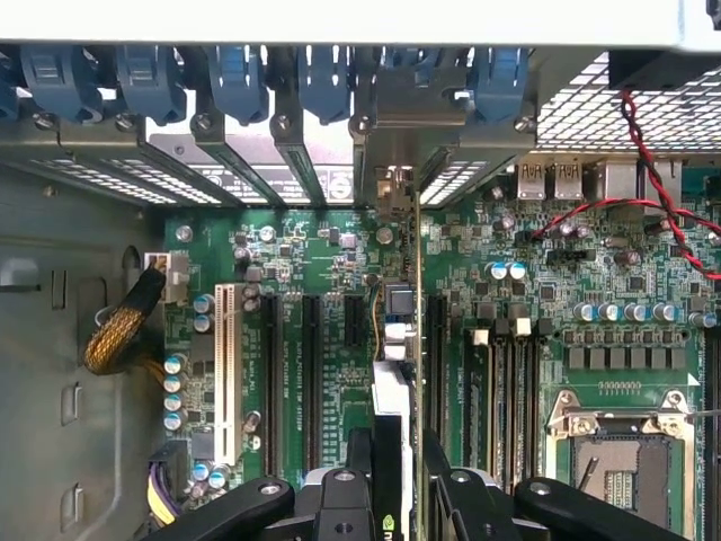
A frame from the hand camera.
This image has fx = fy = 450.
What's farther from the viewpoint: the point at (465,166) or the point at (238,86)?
the point at (465,166)

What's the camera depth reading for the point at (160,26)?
7.1 cm

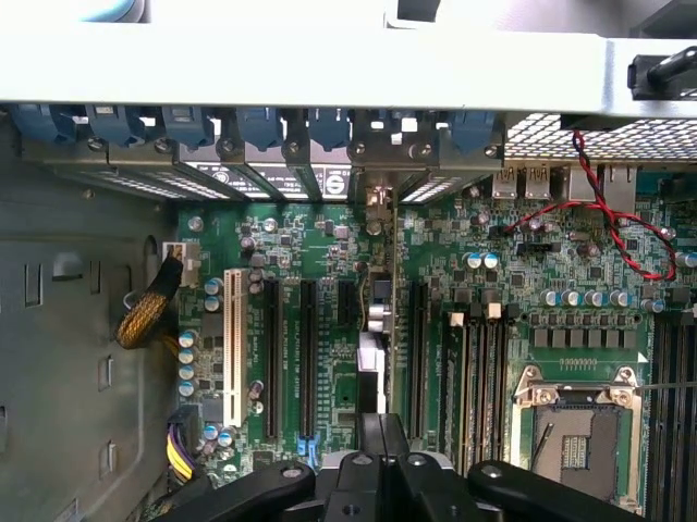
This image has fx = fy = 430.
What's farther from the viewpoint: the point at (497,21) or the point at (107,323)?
the point at (497,21)

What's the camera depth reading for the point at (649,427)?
24.9 cm

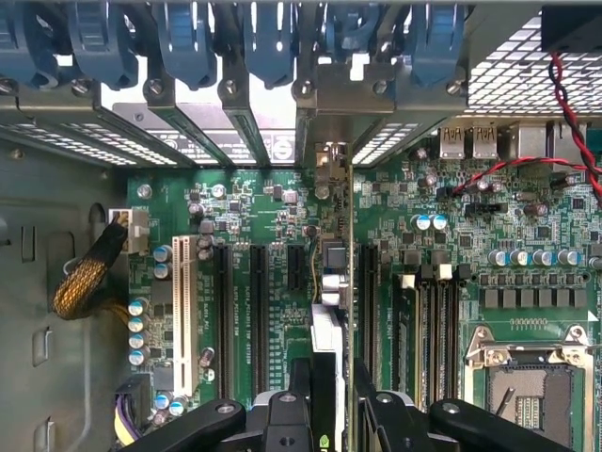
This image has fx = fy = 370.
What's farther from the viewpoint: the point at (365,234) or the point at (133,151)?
the point at (365,234)

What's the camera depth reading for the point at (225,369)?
21.0 cm

